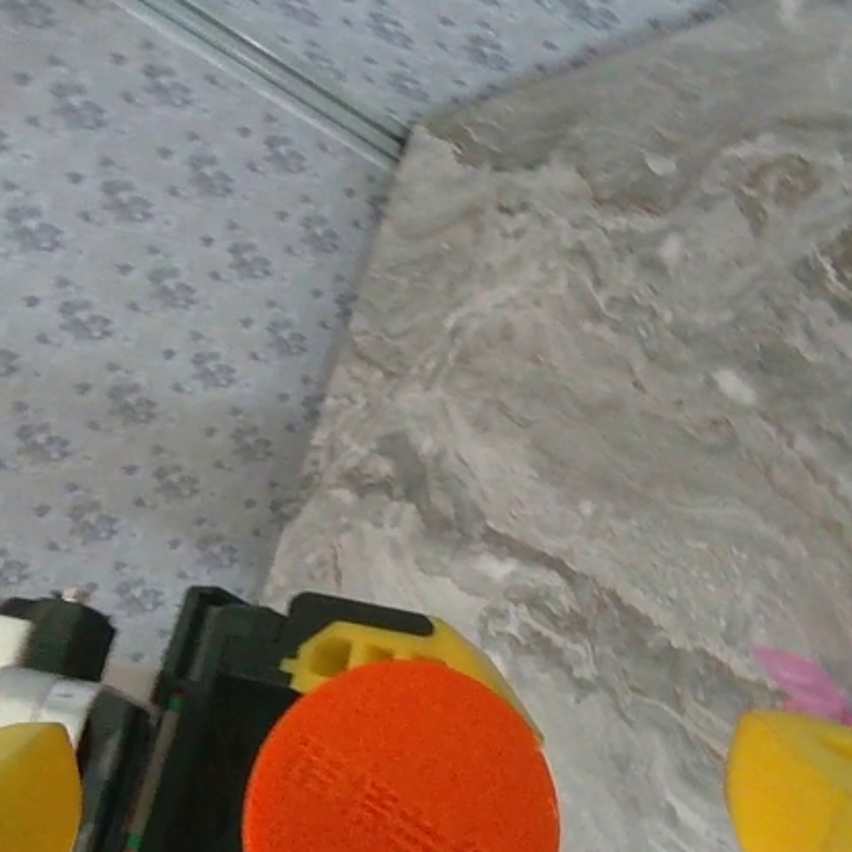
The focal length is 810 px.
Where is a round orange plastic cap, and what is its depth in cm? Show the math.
Location: (402, 815)
Opposite edges: (245, 802), (556, 802)
Apparent span = 556 - 245 = 311 px
True span ≈ 4.8 cm
Depth = focal length × true span / apparent span = 810 × 4.8 / 311 = 12.5 cm
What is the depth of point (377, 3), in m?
0.66
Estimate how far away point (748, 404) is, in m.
0.43
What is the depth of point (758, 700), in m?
0.38
